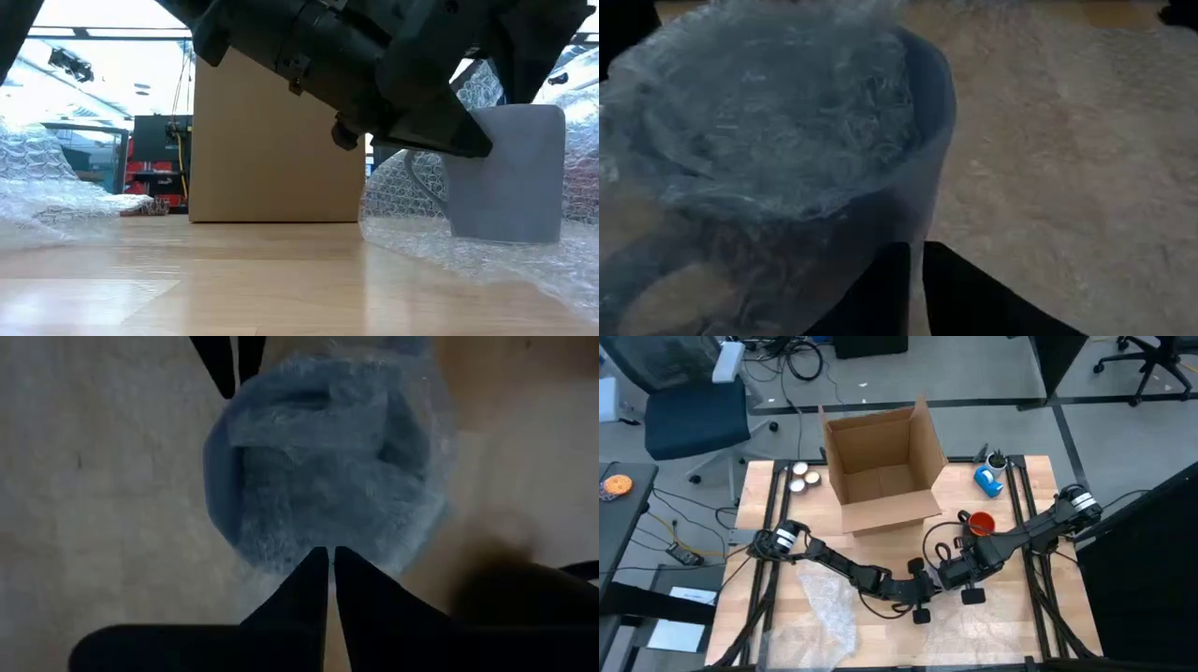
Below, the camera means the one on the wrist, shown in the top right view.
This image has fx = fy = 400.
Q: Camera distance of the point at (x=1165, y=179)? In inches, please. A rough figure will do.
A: 9 in
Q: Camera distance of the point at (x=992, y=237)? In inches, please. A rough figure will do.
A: 8 in
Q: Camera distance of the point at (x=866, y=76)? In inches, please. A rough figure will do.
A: 5 in
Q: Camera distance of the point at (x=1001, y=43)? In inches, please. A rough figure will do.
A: 12 in
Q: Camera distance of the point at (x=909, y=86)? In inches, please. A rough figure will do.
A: 5 in
